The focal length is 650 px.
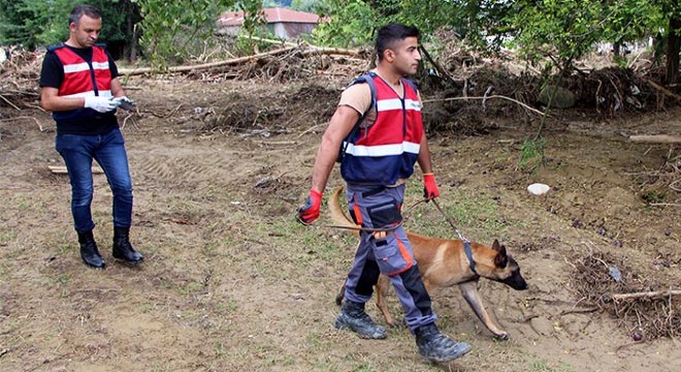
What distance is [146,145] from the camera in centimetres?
1037

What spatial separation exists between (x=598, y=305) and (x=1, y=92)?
1126cm

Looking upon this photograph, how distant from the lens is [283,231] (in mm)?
6488

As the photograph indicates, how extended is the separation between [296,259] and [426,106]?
4945 mm

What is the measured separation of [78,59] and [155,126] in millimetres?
7004

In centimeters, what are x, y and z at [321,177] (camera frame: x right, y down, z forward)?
(-11, -5, 376)

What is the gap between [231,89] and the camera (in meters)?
14.7

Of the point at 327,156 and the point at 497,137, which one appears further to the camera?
the point at 497,137

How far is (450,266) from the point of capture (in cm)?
453

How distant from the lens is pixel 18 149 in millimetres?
9891

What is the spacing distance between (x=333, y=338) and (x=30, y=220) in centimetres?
345

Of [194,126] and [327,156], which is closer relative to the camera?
[327,156]

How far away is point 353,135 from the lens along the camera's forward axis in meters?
3.82

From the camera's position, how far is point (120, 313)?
445 cm

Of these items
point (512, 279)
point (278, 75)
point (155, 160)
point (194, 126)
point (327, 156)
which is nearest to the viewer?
point (327, 156)

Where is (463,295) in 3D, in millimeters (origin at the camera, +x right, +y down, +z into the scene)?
(879, 776, 4664)

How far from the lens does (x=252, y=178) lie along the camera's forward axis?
328 inches

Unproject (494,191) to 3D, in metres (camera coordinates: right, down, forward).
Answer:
(1.77, 0.06, 7.49)

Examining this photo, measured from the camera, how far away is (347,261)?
19.3 feet

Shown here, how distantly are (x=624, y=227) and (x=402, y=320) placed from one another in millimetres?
2966

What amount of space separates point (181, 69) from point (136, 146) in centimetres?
663

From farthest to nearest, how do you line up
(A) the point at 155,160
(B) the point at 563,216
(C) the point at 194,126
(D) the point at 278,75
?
(D) the point at 278,75
(C) the point at 194,126
(A) the point at 155,160
(B) the point at 563,216

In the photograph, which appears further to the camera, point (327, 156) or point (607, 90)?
point (607, 90)
